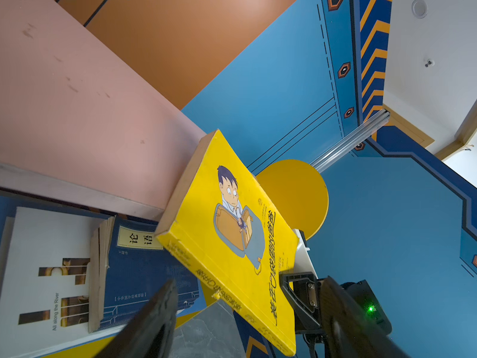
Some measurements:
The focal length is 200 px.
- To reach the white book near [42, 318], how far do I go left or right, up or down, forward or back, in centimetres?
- Shift 24.3 cm left, 15.8 cm down and 8.2 cm forward.
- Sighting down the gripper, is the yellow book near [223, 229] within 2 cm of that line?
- No
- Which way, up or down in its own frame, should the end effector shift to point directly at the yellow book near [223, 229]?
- To aim directly at the yellow book near [223, 229], the end effector must shift, in its own frame, down.
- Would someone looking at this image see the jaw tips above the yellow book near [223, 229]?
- No.
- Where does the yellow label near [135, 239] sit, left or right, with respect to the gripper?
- Left, I think.
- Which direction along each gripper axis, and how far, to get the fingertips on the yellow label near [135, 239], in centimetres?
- Measured from the fingertips in the tool frame, the yellow label near [135, 239] lies 19.4 cm left, 15.8 cm down and 20.3 cm forward.
